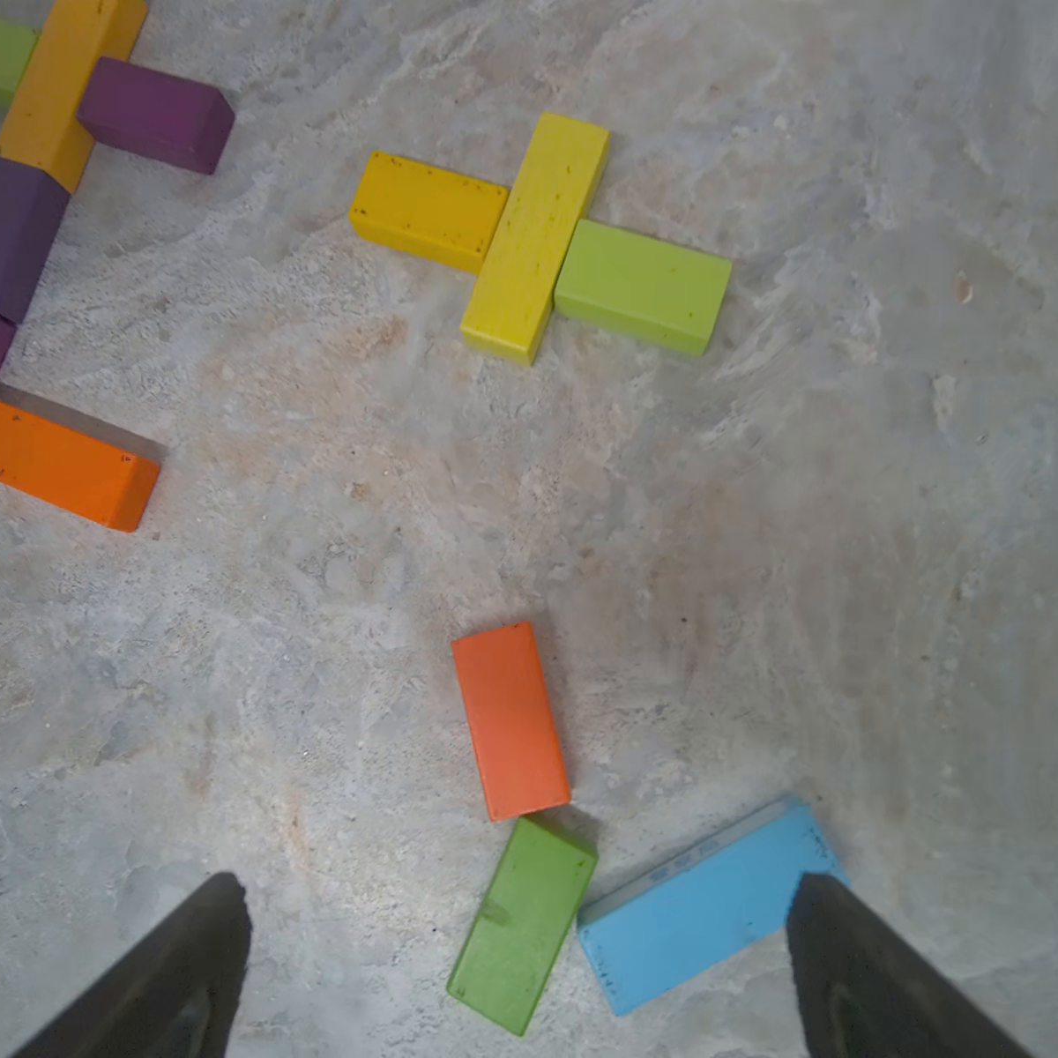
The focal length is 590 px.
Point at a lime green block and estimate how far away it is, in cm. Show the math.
Position in the image: (535, 894)
Opposite edges: (480, 907), (562, 942)
Apparent span = √((562 − 480)² + (942 − 907)²) = 89 px
True span ≈ 3.0 cm
Depth = focal length × true span ÷ apparent span = 590 × 3.0 ÷ 89 = 19.9 cm
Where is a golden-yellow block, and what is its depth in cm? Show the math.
Position in the image: (558, 178)
Opposite edges: (493, 353), (577, 121)
Apparent span = √((577 − 493)² + (353 − 121)²) = 247 px
True span ≈ 9.6 cm
Depth = focal length × true span ÷ apparent span = 590 × 9.6 ÷ 247 = 22.9 cm
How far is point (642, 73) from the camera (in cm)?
25.5
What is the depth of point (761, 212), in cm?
24.2
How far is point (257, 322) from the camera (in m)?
0.258
